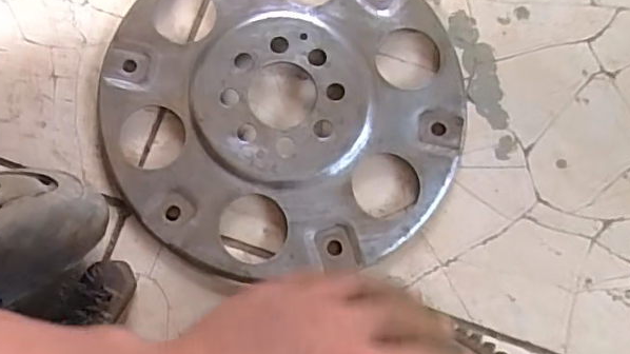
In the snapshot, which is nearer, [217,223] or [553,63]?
[217,223]

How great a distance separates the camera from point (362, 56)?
44.8cm

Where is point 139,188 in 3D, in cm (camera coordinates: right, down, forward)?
(-12.5, 0.8, 41.9)

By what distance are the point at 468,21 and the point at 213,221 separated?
0.244m

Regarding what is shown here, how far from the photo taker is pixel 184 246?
41.5cm

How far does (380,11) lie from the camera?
1.502 feet

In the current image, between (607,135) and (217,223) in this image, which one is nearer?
(217,223)

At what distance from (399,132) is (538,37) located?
134 millimetres

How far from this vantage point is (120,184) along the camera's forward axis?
420 millimetres

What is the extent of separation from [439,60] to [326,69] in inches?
3.37

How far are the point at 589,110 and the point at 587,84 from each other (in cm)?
1.9

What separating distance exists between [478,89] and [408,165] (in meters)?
0.081

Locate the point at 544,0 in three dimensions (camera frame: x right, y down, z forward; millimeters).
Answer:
(173, -134, 473)

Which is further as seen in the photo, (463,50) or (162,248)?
(463,50)

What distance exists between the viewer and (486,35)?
466 mm

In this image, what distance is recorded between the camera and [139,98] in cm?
43.4

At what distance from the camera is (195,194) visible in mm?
419

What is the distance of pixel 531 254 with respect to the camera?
1.439ft

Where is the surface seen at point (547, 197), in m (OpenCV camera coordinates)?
(0.165, 0.015, 0.447)

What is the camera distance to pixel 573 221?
44.5cm

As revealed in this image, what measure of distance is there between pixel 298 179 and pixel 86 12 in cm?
21.3
